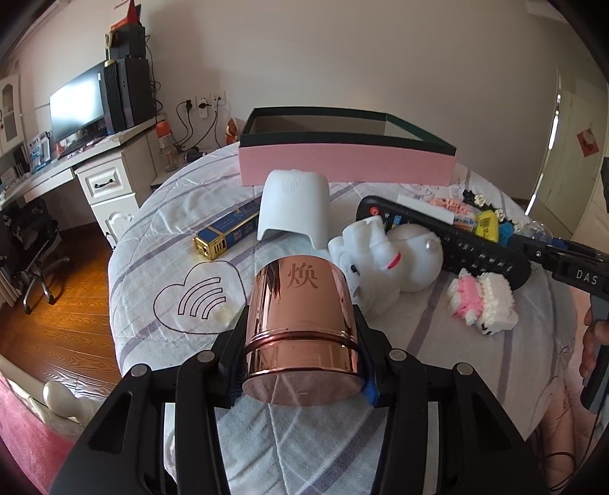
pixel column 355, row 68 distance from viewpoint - 41.0 in
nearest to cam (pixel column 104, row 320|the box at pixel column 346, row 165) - the box at pixel column 346, row 165
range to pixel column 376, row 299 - 4.6 in
